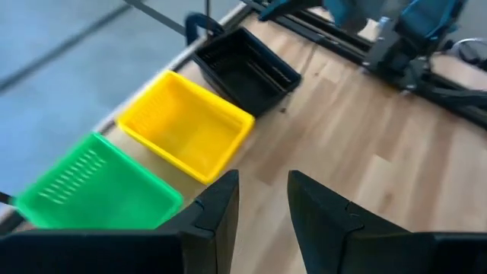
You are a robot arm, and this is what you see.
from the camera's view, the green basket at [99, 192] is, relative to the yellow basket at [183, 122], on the left.
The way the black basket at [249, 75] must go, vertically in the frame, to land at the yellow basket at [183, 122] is down.
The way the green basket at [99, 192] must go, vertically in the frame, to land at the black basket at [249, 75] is up.
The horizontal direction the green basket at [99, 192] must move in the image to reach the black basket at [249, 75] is right.
